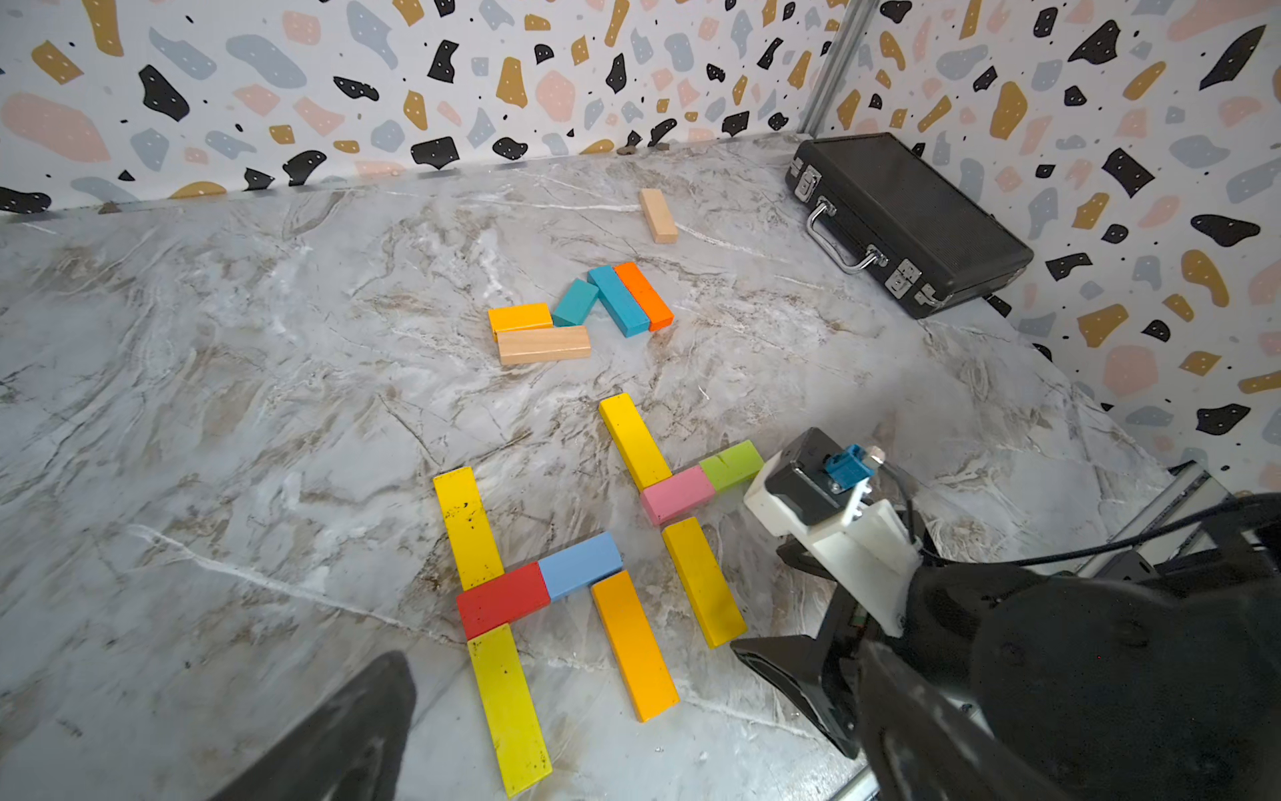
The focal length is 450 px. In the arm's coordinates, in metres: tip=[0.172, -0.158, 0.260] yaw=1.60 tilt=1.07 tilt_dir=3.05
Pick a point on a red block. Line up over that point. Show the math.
Red block: at (509, 596)
Where the gripper would land: (558, 717)
Gap right in the picture ≈ -0.041 m
Gap up in the picture ≈ 0.068 m
Picture right, in the arm's axes = (cos(yaw), sin(yaw)) = (cos(1.60), sin(1.60)) = (-0.029, 1.000)
Picture up, in the arm's axes = (-sin(yaw), cos(yaw)) = (-1.000, -0.029)
Move = gap right × picture right + gap up × picture up = -0.041 × (-0.029, 1.000) + 0.068 × (-1.000, -0.029) = (-0.067, -0.043) m
Target = tip + move = (0.172, -0.158) + (-0.067, -0.043) = (0.105, -0.201) m
Length of the move = √((-0.067)² + (-0.043)²) = 0.080 m
Already lined up (within 0.02 m)? 0.080 ≥ 0.02, so no
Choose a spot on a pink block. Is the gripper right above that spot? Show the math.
Pink block: at (687, 490)
Where the gripper would land: (558, 717)
Gap right in the picture ≈ 0.097 m
Gap up in the picture ≈ 0.154 m
Picture right, in the arm's axes = (cos(yaw), sin(yaw)) = (cos(1.60), sin(1.60)) = (-0.029, 1.000)
Picture up, in the arm's axes = (-sin(yaw), cos(yaw)) = (-1.000, -0.029)
Move = gap right × picture right + gap up × picture up = 0.097 × (-0.029, 1.000) + 0.154 × (-1.000, -0.029) = (-0.157, 0.093) m
Target = tip + move = (0.172, -0.158) + (-0.157, 0.093) = (0.015, -0.065) m
Length of the move = √((-0.157)² + 0.093²) = 0.182 m
Lined up (within 0.02 m)? 0.182 ≥ 0.02, so no
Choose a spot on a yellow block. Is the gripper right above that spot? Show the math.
Yellow block: at (638, 655)
Where the gripper would land: (558, 717)
Gap right in the picture ≈ 0.052 m
Gap up in the picture ≈ 0.033 m
Picture right, in the arm's axes = (cos(yaw), sin(yaw)) = (cos(1.60), sin(1.60)) = (-0.029, 1.000)
Picture up, in the arm's axes = (-sin(yaw), cos(yaw)) = (-1.000, -0.029)
Move = gap right × picture right + gap up × picture up = 0.052 × (-0.029, 1.000) + 0.033 × (-1.000, -0.029) = (-0.035, 0.051) m
Target = tip + move = (0.172, -0.158) + (-0.035, 0.051) = (0.137, -0.107) m
Length of the move = √((-0.035)² + 0.051²) = 0.062 m
Lined up (within 0.02 m)? 0.062 ≥ 0.02, so no
